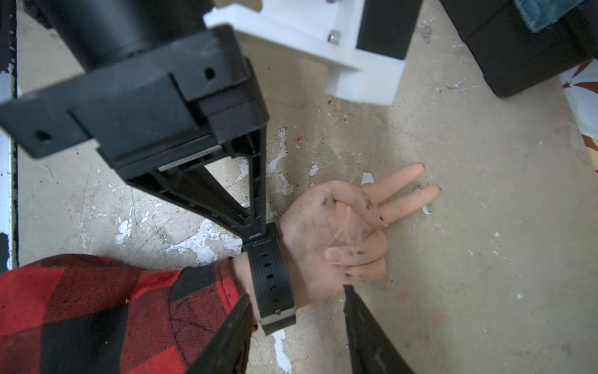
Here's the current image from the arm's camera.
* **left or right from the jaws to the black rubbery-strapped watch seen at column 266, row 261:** Left
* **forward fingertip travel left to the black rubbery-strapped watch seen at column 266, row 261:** 1.4 inches
